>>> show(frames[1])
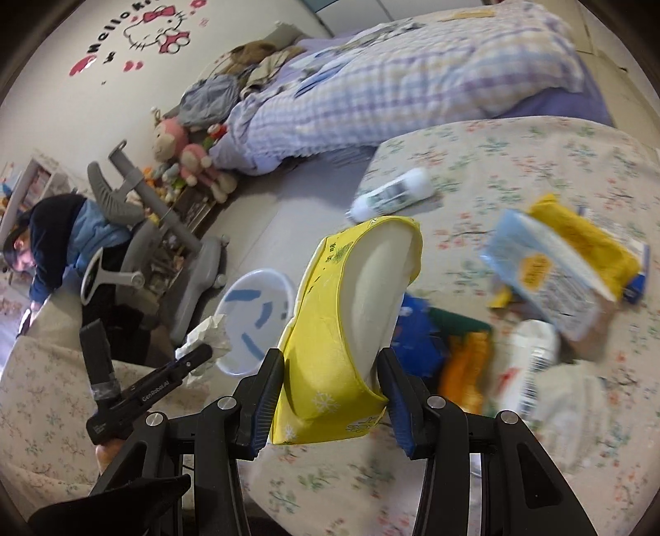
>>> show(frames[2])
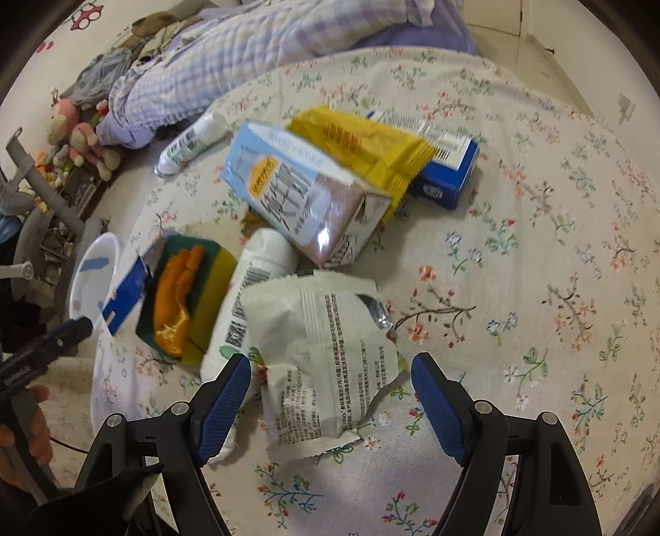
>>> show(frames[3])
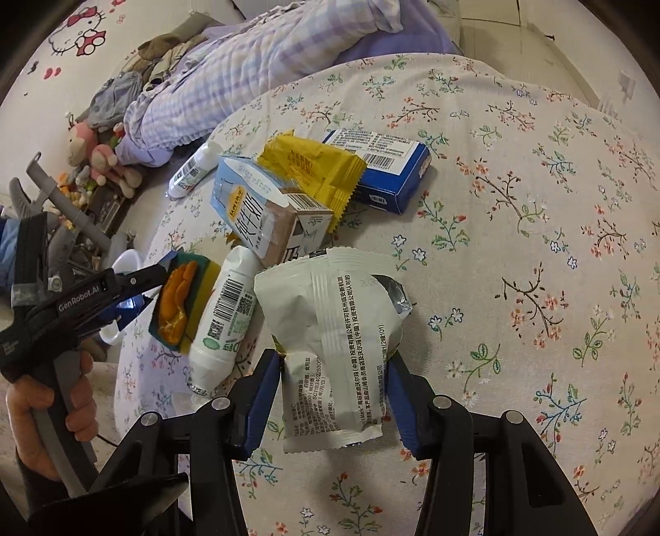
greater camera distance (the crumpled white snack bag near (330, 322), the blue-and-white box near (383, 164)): blue-and-white box
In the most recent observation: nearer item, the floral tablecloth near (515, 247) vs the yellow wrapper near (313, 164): floral tablecloth
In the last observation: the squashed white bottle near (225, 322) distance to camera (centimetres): 16
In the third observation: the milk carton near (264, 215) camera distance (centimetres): 15
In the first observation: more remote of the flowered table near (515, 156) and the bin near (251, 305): bin
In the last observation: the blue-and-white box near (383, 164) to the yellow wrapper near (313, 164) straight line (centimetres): 5
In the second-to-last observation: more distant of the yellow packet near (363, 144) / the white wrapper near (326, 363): yellow packet
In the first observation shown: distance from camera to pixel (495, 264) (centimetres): 16
